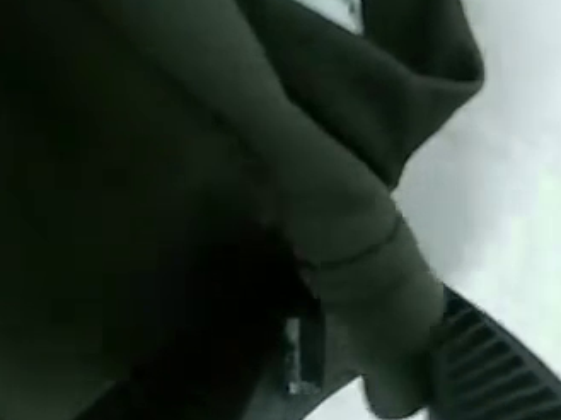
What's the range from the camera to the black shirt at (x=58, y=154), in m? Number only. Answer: 0.116
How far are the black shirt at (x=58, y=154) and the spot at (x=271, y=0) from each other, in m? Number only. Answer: 0.042
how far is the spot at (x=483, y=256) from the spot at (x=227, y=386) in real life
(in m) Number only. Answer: 0.043
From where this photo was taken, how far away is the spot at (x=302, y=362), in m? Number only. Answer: 0.125
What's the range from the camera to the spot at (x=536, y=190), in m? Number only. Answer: 0.107
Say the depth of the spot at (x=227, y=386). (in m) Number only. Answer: 0.106
